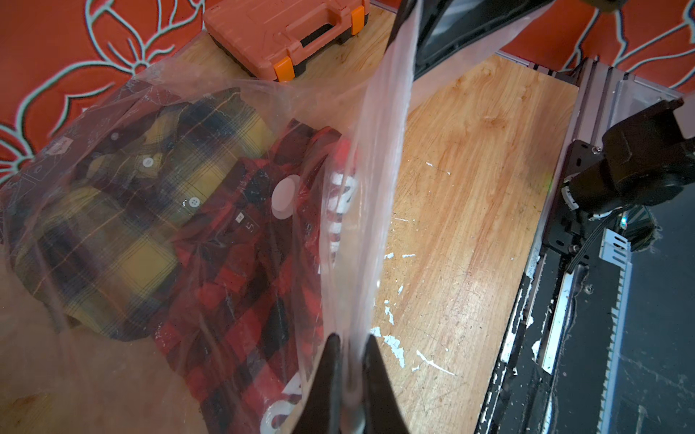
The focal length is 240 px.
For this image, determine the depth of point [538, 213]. Estimated at 0.367 m.
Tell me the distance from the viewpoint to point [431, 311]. Close to 0.321 m.
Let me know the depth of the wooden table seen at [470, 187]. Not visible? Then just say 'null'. 0.382 m or so.
